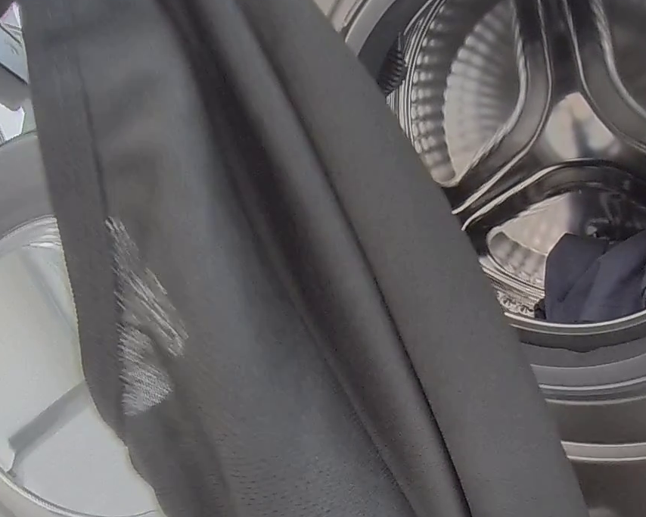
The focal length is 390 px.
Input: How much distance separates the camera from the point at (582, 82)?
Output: About 39.3 cm
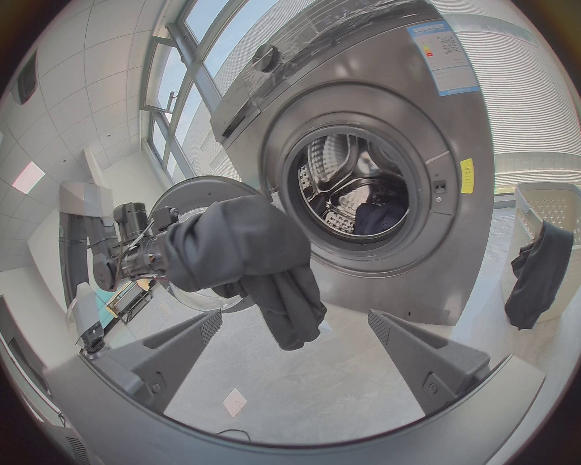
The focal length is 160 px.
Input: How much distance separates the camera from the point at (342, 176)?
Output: About 57.6 cm
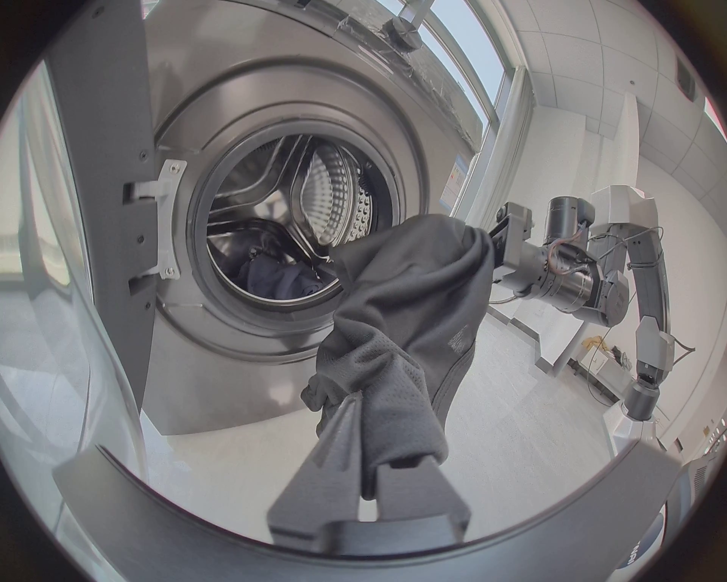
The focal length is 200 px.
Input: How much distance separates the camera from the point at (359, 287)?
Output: About 14.0 cm
